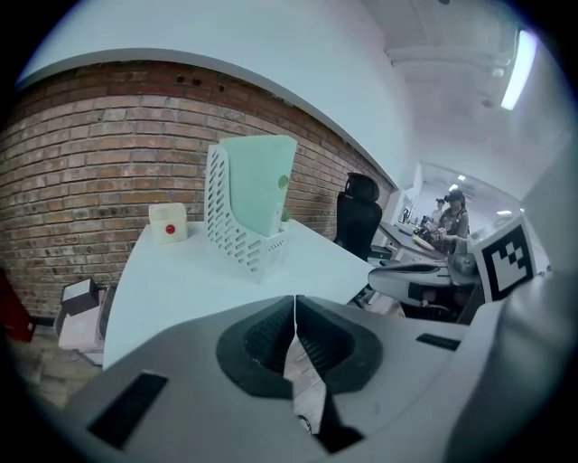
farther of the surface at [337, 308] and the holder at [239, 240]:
the holder at [239, 240]
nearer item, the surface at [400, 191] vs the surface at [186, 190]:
the surface at [186, 190]
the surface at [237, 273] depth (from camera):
337 mm
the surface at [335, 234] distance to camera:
1527 mm
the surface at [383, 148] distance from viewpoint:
1213 mm
